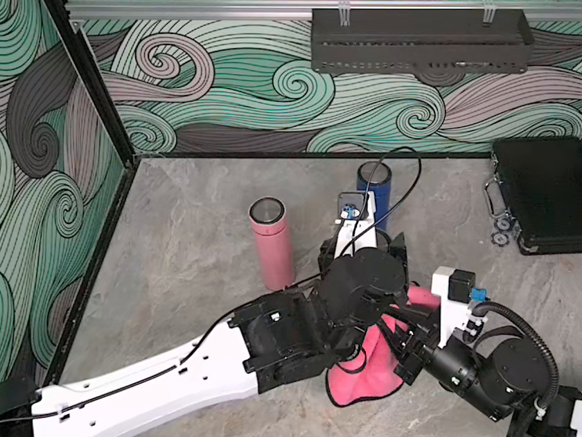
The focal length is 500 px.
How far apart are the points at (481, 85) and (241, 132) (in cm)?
58.0
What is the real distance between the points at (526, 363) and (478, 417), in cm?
35.8
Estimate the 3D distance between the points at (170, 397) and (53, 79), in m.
0.786
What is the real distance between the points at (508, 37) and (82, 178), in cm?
92.7
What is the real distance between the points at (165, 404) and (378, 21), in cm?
77.6
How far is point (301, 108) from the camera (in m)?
1.173
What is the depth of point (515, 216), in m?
1.066
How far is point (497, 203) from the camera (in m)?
1.142
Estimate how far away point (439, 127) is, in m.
1.224
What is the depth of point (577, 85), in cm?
113.9
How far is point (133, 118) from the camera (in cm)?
120.1
